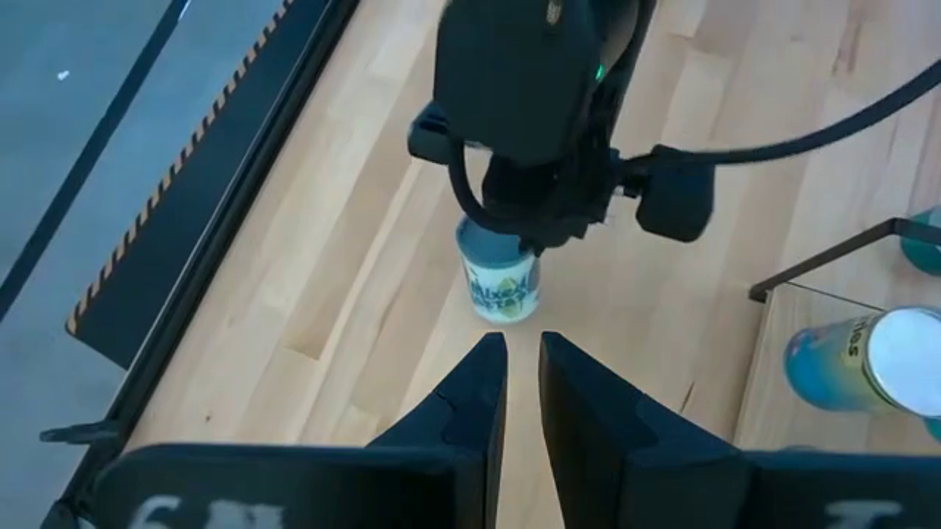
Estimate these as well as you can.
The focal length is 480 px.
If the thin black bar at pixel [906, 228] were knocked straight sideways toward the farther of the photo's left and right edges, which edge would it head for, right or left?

Left

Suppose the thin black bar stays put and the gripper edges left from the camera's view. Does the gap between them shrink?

No

